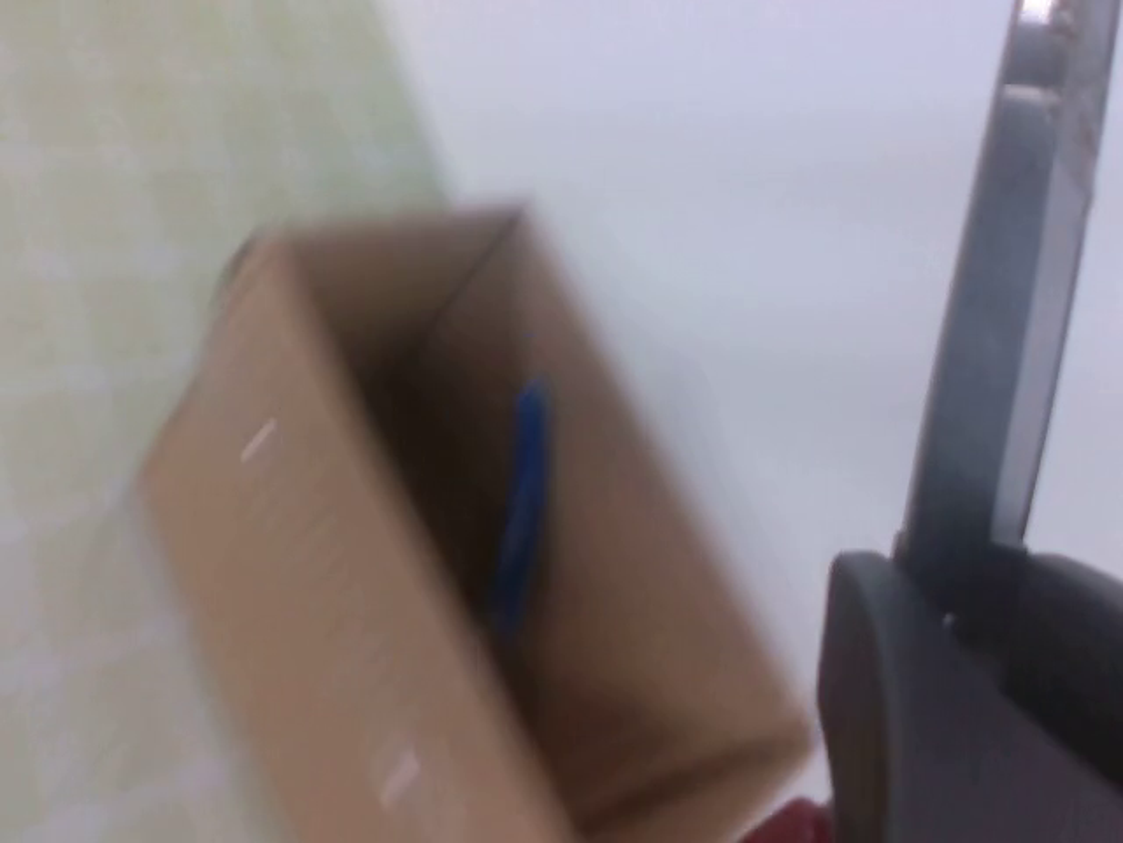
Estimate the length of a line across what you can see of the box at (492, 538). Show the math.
Physical size ≈ 15.7 cm
Opposite edges: (220, 688), (654, 450)
Apparent size = √((654 − 220)² + (688 − 450)²) = 495 px
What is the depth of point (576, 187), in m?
0.477
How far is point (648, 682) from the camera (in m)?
0.345
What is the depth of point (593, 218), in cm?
46.9
